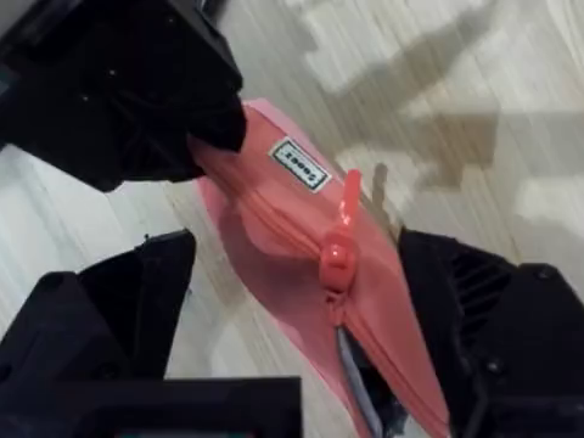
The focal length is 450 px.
The photo places the bag at (278, 219) at a depth of 22.1 centimeters.
Pixel (253, 396) has a depth from the camera of 9.6 centimeters.
As for pixel (121, 130) and pixel (9, 169), the farther away is pixel (9, 169).
The camera is separated from pixel (405, 327) by 22.5 centimeters.
The depth of pixel (127, 396) is 9.7 centimeters.
